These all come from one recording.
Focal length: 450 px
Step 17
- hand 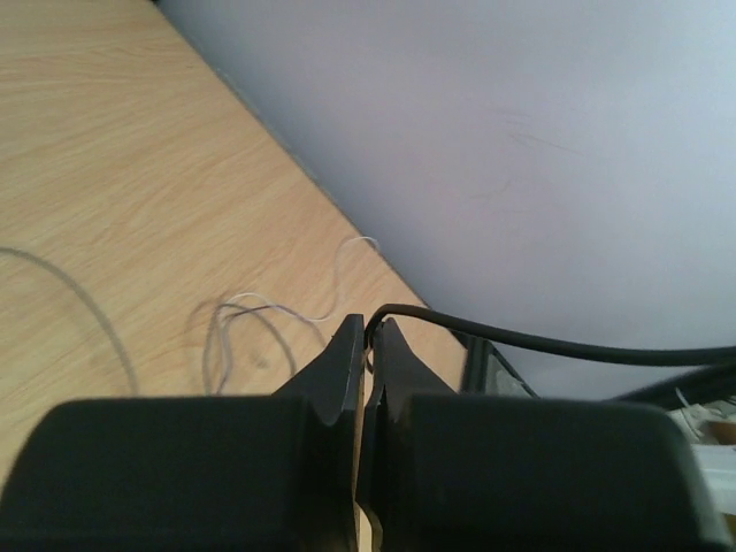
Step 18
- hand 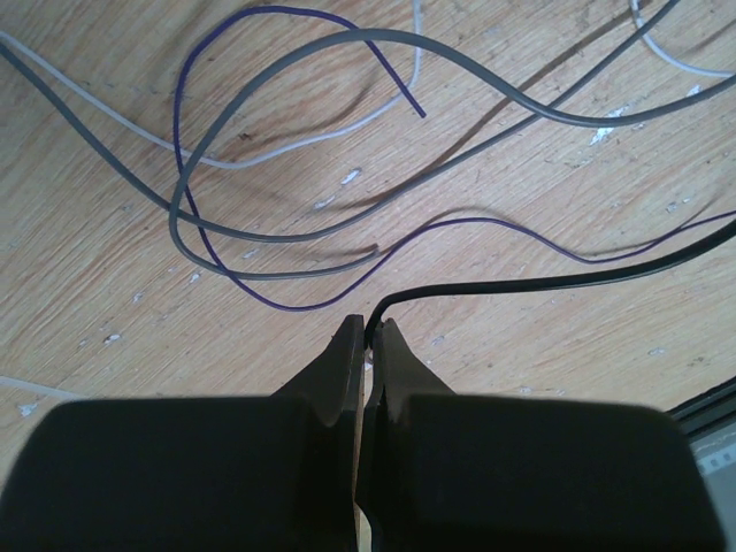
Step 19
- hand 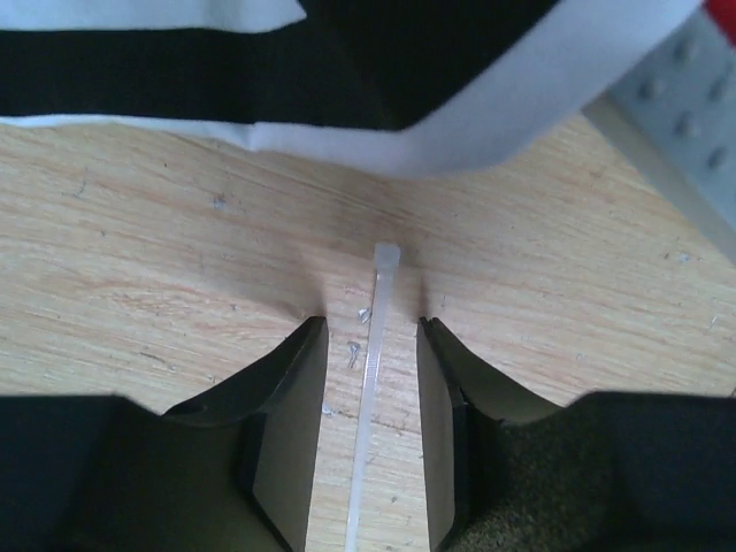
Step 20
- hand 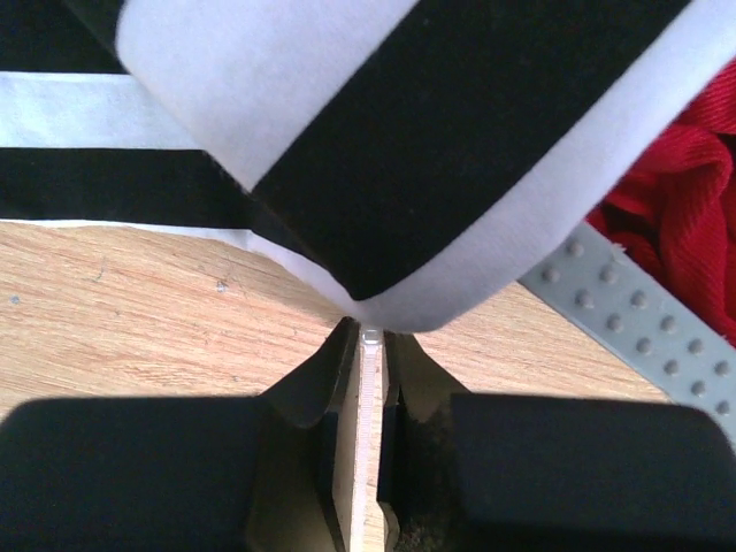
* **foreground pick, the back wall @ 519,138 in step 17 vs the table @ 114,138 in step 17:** table
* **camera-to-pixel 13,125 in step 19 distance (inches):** 4.7
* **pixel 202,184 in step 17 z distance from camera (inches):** 19.8
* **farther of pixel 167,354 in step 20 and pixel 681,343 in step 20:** pixel 167,354 in step 20
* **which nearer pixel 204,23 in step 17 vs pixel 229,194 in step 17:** pixel 229,194 in step 17
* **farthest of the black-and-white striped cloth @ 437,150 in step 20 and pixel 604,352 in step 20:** pixel 604,352 in step 20
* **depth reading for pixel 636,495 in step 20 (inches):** 1.2
